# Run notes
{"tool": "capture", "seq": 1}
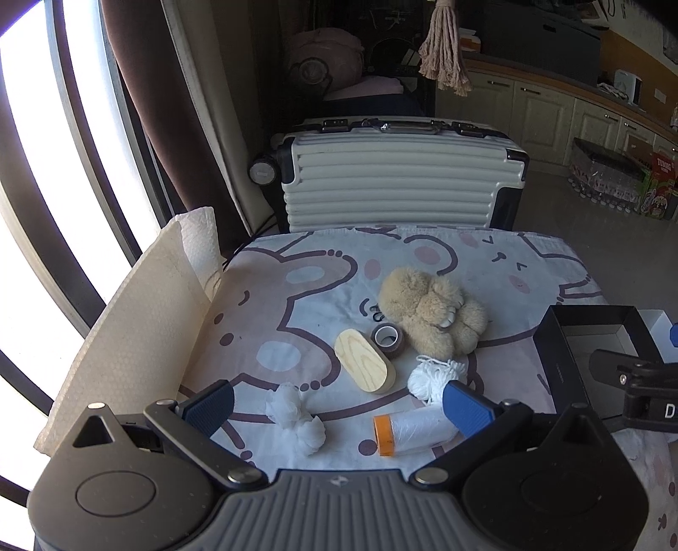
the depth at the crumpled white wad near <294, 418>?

Approx. 31.7 cm.

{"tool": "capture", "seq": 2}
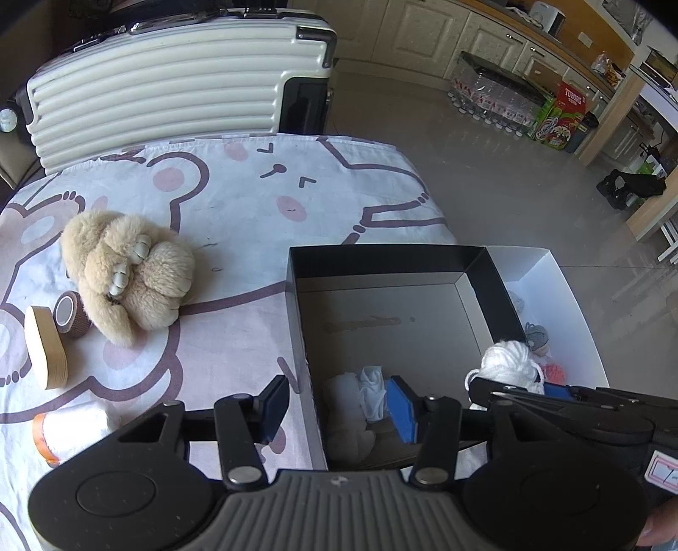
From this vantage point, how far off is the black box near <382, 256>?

Approx. 27.6 cm.

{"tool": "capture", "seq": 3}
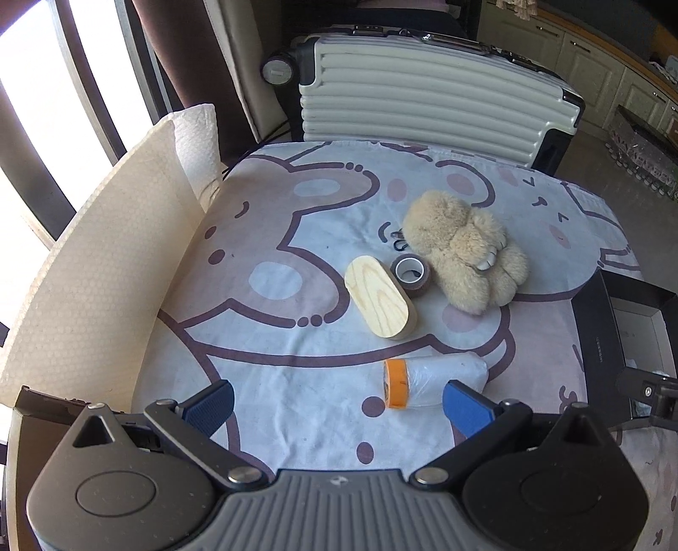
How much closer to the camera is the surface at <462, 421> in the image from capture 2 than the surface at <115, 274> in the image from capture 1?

32.5 cm.

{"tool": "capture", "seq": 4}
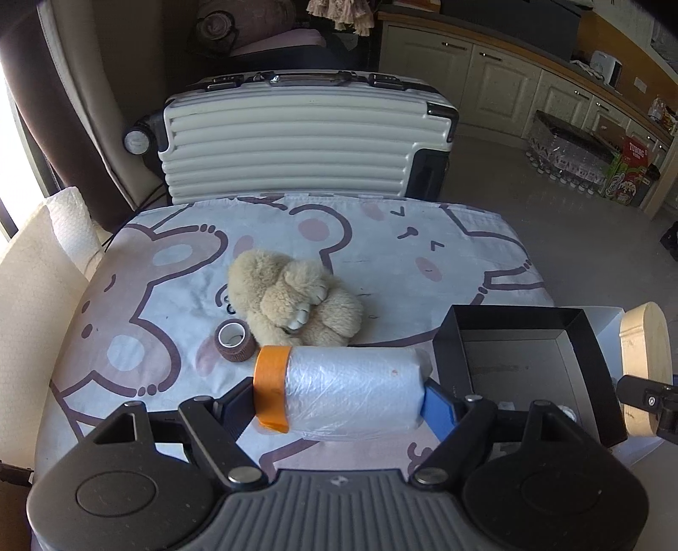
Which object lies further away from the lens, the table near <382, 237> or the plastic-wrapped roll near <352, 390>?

The table.

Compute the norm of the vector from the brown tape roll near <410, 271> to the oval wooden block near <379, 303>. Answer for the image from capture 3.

Approx. 6.1 cm.

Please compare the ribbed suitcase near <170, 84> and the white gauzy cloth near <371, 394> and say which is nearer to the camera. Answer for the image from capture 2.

The white gauzy cloth.

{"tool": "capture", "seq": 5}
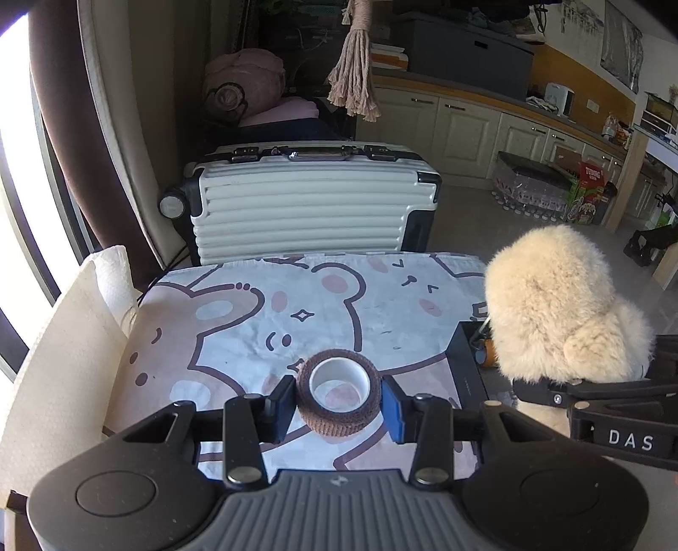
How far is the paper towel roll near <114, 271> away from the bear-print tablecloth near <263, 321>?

Approx. 27.7 cm.

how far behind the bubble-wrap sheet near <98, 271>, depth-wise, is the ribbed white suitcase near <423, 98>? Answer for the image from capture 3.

Approx. 13.9 cm.

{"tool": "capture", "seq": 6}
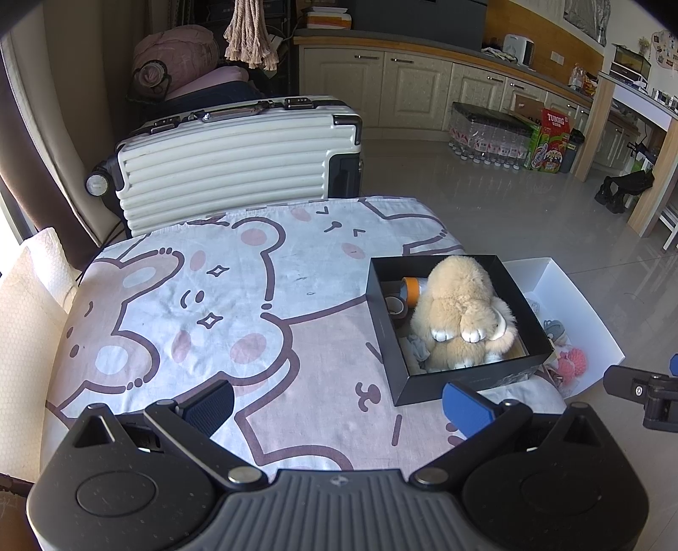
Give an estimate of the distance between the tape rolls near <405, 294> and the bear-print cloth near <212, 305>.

Approx. 26.7 cm.

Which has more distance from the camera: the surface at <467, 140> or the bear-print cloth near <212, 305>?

The surface at <467, 140>.

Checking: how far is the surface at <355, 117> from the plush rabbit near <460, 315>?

Approx. 40.7 cm.

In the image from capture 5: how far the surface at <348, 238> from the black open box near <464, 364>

Approx. 33.7 cm.

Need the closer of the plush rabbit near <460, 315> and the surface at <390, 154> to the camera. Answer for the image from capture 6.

The plush rabbit near <460, 315>.

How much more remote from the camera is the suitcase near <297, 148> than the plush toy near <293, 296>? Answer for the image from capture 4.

Approx. 13.9 cm.

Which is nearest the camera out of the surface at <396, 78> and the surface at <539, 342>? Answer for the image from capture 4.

The surface at <539, 342>.

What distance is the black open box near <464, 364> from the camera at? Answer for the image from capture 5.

Approx. 39.1 cm.

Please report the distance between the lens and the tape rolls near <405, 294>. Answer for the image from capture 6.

Approx. 40.9 cm.

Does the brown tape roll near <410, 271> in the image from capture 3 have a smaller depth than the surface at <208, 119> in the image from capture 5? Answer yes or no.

Yes.

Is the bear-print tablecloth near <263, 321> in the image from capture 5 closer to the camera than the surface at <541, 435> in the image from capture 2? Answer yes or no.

No.

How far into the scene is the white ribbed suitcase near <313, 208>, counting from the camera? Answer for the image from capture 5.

Approx. 55.2 cm.

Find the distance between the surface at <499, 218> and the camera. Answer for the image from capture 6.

Approx. 95.3 cm.

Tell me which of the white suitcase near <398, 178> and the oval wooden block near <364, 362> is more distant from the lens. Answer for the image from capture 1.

The white suitcase.

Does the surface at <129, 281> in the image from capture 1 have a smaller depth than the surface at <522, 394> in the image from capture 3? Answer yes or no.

No.

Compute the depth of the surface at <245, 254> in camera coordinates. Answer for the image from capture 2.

Approx. 31.2 cm.

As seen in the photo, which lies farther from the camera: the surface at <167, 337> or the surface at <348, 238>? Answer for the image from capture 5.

The surface at <348, 238>.

